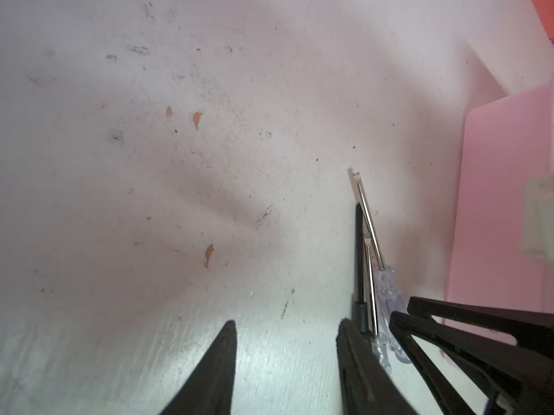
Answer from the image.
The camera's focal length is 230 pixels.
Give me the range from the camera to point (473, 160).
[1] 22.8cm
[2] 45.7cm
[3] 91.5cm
[1]
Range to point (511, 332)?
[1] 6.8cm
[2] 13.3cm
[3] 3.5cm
[2]
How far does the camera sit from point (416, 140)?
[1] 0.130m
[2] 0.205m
[2]
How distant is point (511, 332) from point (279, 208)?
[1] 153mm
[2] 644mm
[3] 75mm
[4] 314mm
[1]
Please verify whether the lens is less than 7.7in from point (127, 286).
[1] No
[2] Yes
[2]
